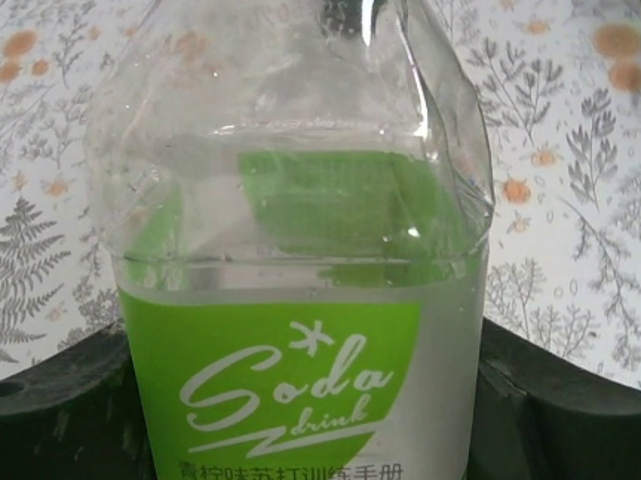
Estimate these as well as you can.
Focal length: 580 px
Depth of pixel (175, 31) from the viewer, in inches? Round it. Approx. 3 inches
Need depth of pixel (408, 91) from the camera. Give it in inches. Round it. Approx. 3 inches
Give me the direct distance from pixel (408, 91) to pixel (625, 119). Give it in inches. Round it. Approx. 18 inches
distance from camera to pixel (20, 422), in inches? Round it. Approx. 2 inches
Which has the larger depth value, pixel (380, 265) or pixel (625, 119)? Pixel (625, 119)
